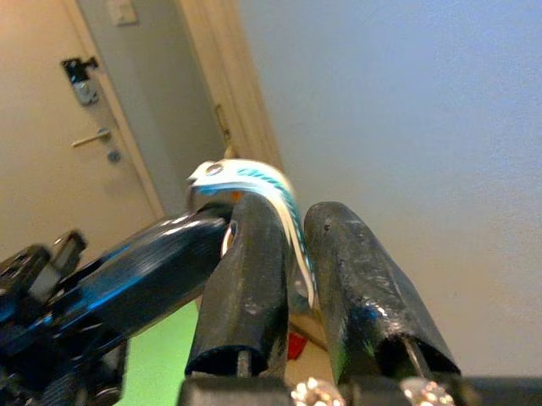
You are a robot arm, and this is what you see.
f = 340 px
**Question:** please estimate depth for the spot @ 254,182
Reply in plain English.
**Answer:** The depth of the spot @ 254,182 is 11.3 centimetres.

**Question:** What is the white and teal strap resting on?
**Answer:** It is draped over one of the black gripper fingers.

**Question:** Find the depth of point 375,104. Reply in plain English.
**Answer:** From the viewpoint of this photo, point 375,104 is 42.5 centimetres away.

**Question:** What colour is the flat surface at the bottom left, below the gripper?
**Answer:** The flat surface is bright green.

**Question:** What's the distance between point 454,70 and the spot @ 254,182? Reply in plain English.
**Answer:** The estimated distance from the spot @ 254,182 to point 454,70 is 31.3 centimetres.

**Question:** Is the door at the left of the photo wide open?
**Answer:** No, it looks closed.

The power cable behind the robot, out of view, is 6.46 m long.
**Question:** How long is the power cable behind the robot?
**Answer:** 6.46 m

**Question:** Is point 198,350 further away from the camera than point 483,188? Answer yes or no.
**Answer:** no

